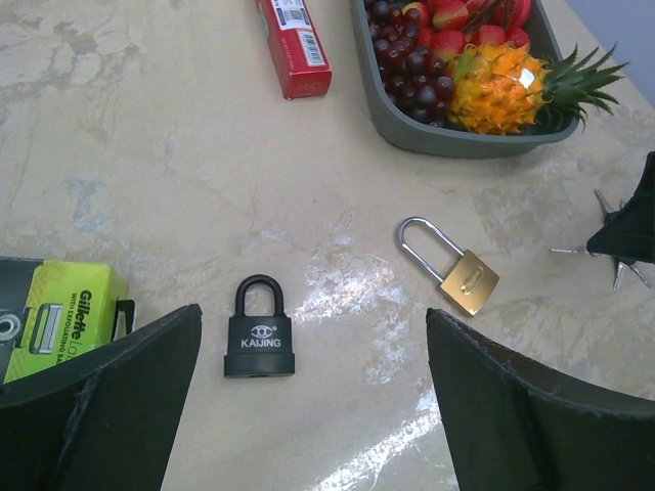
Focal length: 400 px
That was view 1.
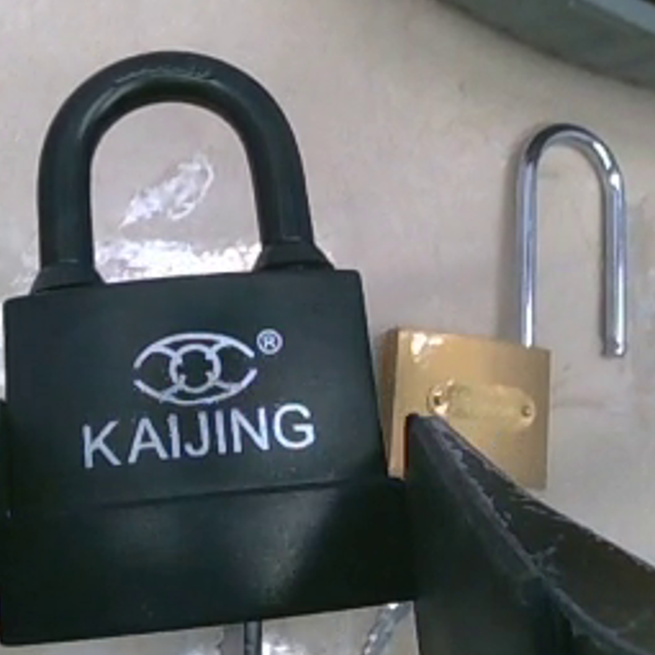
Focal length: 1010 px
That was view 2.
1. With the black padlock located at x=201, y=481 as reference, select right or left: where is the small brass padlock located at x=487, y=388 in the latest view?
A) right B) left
A
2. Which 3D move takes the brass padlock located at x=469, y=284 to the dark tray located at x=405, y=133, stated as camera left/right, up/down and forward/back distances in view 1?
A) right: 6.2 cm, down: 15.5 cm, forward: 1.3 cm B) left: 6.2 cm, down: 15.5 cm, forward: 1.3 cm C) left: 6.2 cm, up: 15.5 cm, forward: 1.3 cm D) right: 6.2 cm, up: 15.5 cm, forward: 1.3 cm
C
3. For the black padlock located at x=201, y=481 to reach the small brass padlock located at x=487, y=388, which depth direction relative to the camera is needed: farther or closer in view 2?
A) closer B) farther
B
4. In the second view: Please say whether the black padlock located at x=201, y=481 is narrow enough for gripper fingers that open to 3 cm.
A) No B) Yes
A
